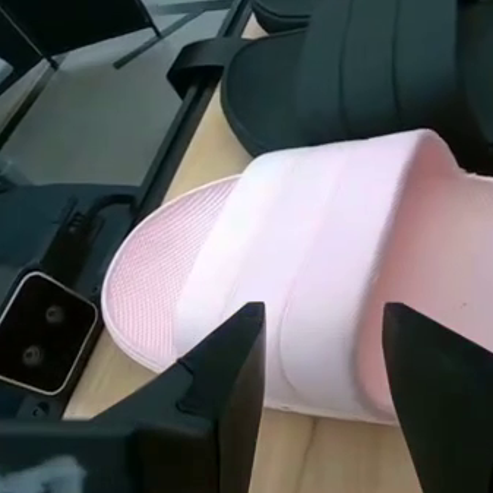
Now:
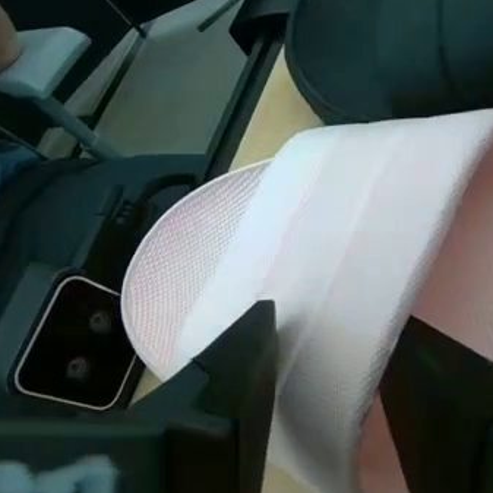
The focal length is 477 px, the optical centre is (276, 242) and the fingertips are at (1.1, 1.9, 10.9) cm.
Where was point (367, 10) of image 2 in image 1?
[287, 71]
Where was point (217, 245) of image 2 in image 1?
[191, 249]
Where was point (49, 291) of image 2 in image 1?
[12, 285]
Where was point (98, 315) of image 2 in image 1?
[53, 309]
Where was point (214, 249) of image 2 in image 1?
[189, 253]
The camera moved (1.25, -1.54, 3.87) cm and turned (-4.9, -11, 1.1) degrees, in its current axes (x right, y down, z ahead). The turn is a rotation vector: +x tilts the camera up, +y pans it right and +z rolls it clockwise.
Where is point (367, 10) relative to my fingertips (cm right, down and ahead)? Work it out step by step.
In image 1: (287, 71)
Lens distortion: small
With the camera's turn undone = (287, 71) rotated by (4.9, 11, -1.1) degrees = (378, 18)
Shift in x = 378 - 367 = 11 px
Pixels from centre = 378 - 276 = 102 px
Depth = (focal length × move right - pixels from centre × move ahead) / shift = (477 × 1.25 - 102 × 3.87) / 11 = (596.25 - 394.74) / 11 = 201.51 / 11 = 18.3 cm
Right of the camera = (x - centre x) × depth / focal length = (367 - 276) × 18.3 / 477 = 3.5 cm
Down from the camera = (y - centre y) × depth / focal length = (10 - 242) × 18.3 / 477 = -8.9 cm
Offset = (right, down, depth) - fingertips = (3.5, -8.9, 18.3) - (1.1, 1.9, 10.9) = (2.4, -10.8, 7.4) cm
Between the fingers? no
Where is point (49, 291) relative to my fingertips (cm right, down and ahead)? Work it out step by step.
In image 1: (12, 285)
Lens distortion: small
With the camera's turn undone = (12, 285) rotated by (4.9, 11, -1.1) degrees = (123, 246)
Shift in x = 123 - 49 = 74 px
Pixels from centre = 123 - 276 = -153 px
Depth = (focal length × move right - pixels from centre × move ahead) / shift = (477 × 1.25 - (-153) × 3.87) / 74 = (596.25 - (-592.11)) / 74 = 1188.36 / 74 = 16.1 cm
Right of the camera = (x - centre x) × depth / focal length = (49 - 276) × 16.1 / 477 = -7.7 cm
Down from the camera = (y - centre y) × depth / focal length = (291 - 242) × 16.1 / 477 = 1.7 cm
Offset = (right, down, depth) - fingertips = (-7.7, 1.7, 16.1) - (1.1, 1.9, 10.9) = (-8.8, -0.2, 5.2) cm
Between the fingers? no
